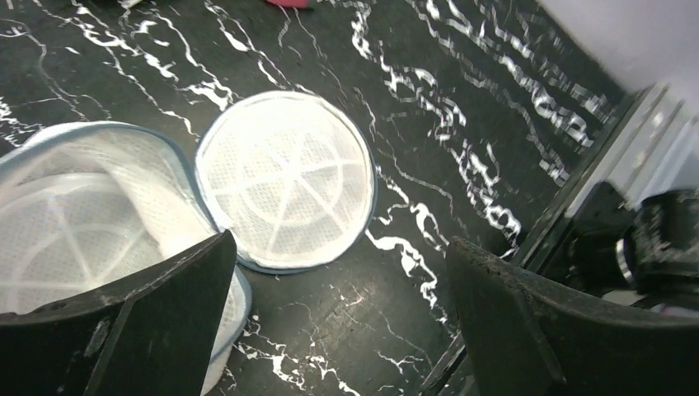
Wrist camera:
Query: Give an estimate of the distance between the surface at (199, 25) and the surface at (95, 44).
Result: 0.088 m
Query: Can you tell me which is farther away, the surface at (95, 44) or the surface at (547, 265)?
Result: the surface at (547, 265)
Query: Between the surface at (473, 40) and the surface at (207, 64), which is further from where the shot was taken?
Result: the surface at (473, 40)
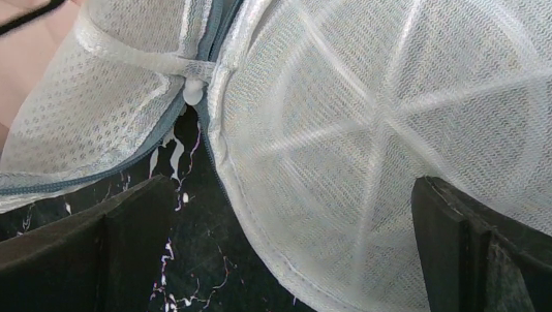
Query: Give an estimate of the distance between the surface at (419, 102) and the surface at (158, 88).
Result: 0.093 m
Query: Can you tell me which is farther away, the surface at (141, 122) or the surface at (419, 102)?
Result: the surface at (141, 122)
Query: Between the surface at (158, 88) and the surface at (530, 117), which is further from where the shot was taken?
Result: the surface at (158, 88)
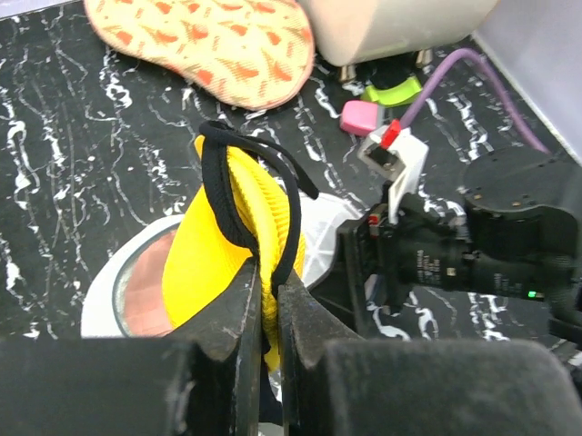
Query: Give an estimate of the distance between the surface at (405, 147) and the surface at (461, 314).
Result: 0.245 m
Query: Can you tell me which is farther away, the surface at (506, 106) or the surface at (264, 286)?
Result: the surface at (506, 106)
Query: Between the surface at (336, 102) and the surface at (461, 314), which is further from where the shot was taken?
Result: the surface at (336, 102)
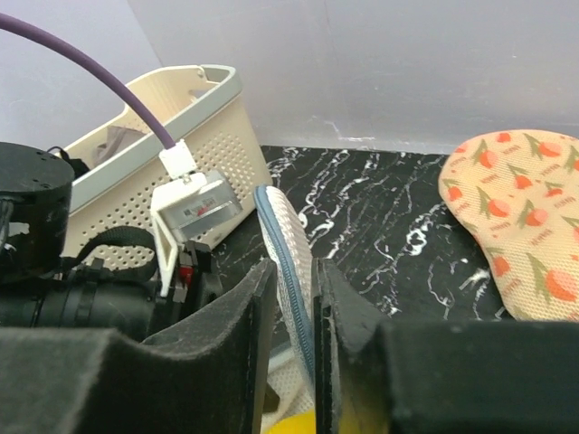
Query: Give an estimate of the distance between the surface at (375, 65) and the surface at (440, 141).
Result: 0.148 m
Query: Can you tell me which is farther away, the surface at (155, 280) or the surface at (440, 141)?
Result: the surface at (440, 141)
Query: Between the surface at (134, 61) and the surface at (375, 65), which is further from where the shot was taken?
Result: the surface at (134, 61)
